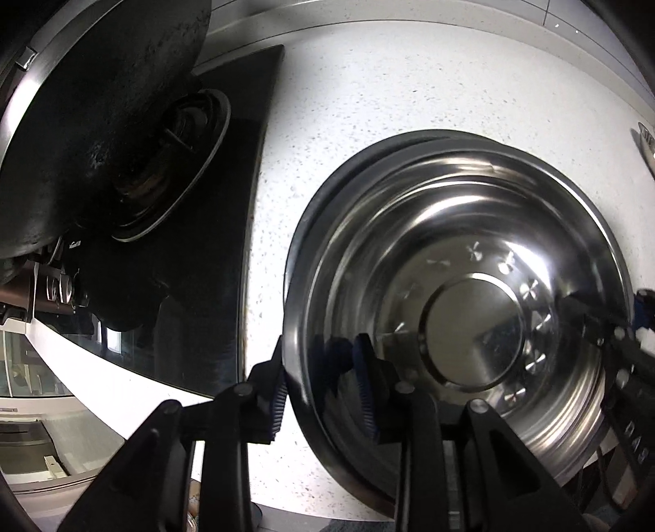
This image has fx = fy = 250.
How far is the point at (476, 323) from where the picture was taken?

Approximately 13.8 cm.

From where the camera is, is the point at (323, 136) the more distant one compared to the point at (288, 472)? (Y/N)

Y.

How far away from the viewer does the point at (440, 238) sit?

Approximately 14.1 cm.

The point at (509, 396) is less than 30 cm from camera, true? (Y/N)

Y.

please estimate depth for the point at (266, 294)

Approximately 14.8 cm.

